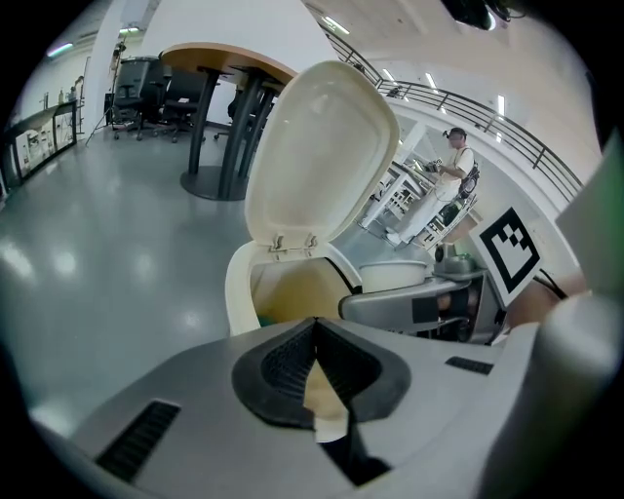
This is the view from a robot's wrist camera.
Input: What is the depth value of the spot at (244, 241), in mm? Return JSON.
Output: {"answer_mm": 694}
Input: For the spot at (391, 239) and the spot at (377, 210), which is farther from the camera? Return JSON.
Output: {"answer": "spot at (391, 239)"}
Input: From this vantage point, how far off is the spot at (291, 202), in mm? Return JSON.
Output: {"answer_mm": 190}
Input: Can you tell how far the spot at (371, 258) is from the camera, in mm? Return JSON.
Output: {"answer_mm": 1193}
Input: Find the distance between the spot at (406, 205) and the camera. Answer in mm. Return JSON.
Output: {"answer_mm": 3276}
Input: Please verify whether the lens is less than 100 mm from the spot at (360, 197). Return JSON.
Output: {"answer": false}
